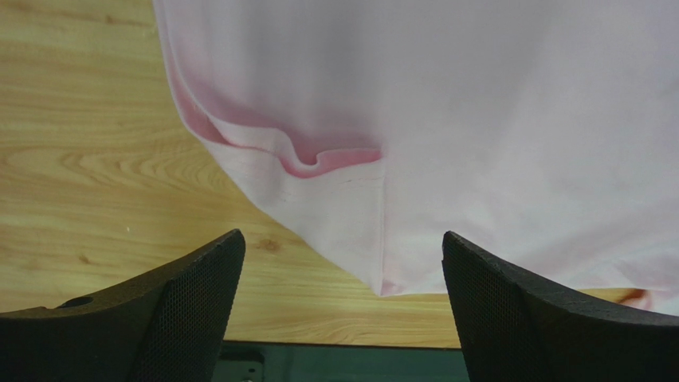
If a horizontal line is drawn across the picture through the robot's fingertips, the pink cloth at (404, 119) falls above it.
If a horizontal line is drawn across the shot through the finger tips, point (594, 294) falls below it.
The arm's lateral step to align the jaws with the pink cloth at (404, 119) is 3.6 cm right.
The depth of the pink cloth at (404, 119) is 20.4 cm.
